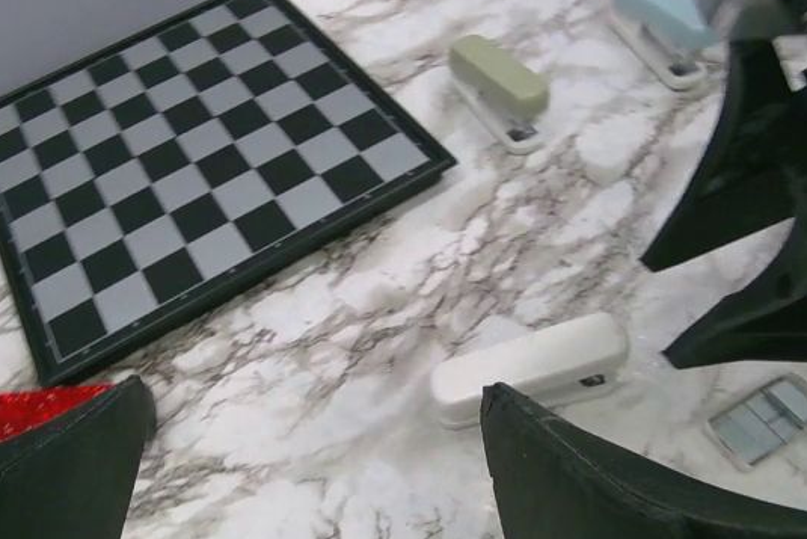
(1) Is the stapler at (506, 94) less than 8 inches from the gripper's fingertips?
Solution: nope
